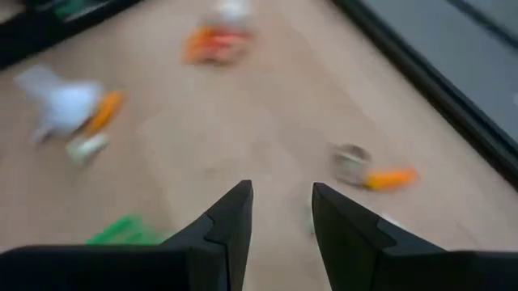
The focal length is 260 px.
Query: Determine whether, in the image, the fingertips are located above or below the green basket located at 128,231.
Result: In the image, the fingertips are above the green basket located at 128,231.
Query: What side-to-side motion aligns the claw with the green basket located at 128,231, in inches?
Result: Compared with the fingertips, the green basket located at 128,231 sits off to the side by 4.9 in left.
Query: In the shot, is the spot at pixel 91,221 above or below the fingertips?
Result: In the shot, the spot at pixel 91,221 is below the fingertips.
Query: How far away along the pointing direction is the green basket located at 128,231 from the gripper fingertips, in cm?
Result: Along where the gripper points, the separation between its tips and the green basket located at 128,231 is 8.8 cm.
